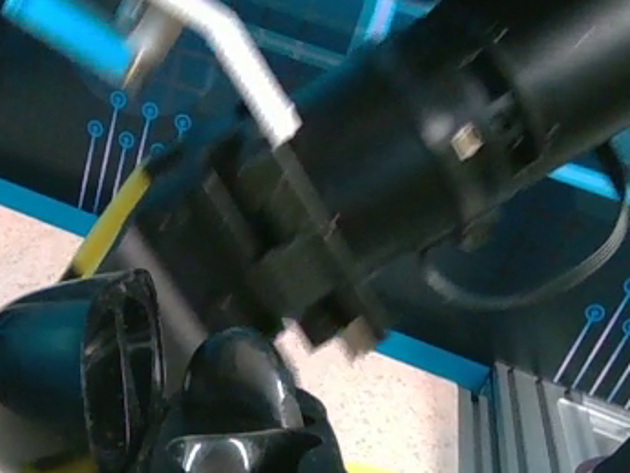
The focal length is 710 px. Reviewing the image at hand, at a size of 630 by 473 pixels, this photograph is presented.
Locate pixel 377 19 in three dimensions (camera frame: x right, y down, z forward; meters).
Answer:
(0.054, -0.196, 0.658)

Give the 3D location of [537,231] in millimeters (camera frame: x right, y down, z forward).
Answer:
(207, -5, 698)

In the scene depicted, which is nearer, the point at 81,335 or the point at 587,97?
the point at 81,335

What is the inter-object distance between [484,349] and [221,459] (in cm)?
71.4

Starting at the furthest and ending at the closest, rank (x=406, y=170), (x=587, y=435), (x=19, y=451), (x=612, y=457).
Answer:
1. (x=587, y=435)
2. (x=612, y=457)
3. (x=406, y=170)
4. (x=19, y=451)

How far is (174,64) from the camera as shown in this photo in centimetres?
70.3

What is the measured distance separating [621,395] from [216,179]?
2.256 feet

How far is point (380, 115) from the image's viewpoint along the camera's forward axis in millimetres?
182

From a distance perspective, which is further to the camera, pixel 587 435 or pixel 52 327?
pixel 587 435

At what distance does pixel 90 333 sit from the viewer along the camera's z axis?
6.5 centimetres

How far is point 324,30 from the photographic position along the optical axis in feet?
2.197

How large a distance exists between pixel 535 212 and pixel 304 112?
0.545m

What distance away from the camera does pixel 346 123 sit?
18.3 cm

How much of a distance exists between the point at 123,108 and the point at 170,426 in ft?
2.303

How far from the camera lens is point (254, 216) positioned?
0.166 m

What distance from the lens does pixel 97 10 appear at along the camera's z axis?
0.165m

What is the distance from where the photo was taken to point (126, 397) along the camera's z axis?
7.2cm

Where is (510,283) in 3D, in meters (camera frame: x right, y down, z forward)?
(0.189, 0.047, 0.722)

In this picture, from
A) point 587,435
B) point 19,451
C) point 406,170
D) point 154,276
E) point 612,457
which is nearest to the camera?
point 19,451

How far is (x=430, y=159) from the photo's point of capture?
0.598 feet

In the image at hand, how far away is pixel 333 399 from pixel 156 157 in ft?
1.349

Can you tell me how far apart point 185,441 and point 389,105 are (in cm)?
13.0

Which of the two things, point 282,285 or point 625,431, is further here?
point 625,431
